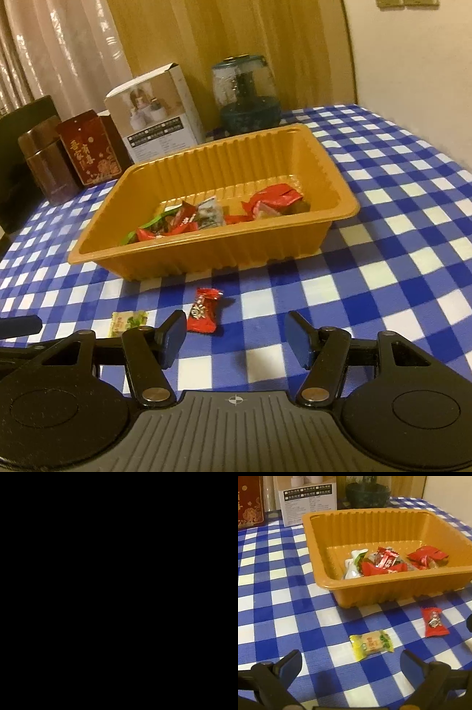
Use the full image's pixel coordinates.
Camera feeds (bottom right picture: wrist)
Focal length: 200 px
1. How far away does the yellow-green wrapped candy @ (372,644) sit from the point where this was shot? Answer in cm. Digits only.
21
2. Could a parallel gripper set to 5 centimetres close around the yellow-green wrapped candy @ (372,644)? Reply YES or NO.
YES.
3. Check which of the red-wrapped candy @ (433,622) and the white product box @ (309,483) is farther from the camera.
white product box
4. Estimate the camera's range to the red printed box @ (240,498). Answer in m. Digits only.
0.35
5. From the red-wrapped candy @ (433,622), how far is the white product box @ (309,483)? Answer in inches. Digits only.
15
